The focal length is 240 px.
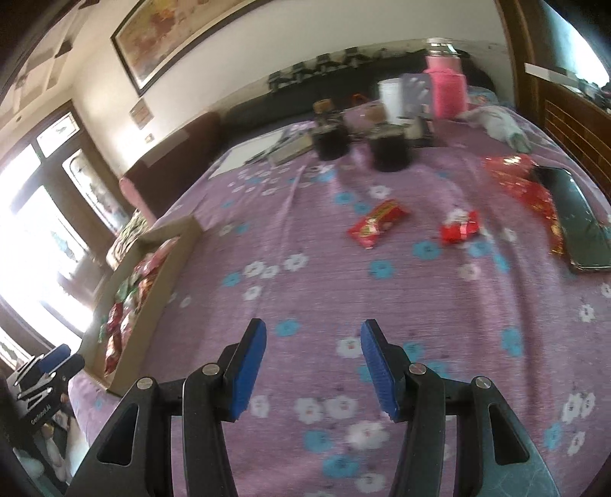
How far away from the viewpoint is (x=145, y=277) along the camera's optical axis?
0.987ft

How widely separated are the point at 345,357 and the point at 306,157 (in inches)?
14.99

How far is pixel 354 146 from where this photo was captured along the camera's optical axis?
1.206 feet

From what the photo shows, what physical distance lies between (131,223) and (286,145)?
2481mm

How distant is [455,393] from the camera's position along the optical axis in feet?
0.203

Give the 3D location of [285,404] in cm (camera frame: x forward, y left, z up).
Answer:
(14.9, 1.9, -10.3)

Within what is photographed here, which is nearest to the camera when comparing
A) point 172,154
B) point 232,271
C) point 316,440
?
point 316,440

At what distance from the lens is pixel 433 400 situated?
0.186 feet

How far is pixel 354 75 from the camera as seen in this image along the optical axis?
3.408 ft

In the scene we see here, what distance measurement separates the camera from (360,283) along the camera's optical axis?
7.78 inches

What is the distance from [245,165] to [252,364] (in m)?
0.533

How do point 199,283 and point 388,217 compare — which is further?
point 199,283

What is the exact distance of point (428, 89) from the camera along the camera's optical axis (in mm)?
243

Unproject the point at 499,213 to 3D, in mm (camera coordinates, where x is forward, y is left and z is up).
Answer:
(182, -194, 51)

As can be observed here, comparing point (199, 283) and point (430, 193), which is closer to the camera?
point (430, 193)

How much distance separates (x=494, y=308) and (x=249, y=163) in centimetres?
54.4

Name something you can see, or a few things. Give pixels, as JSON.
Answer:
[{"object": "glass doors", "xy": [34, 245]}]

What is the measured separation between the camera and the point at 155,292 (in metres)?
0.255
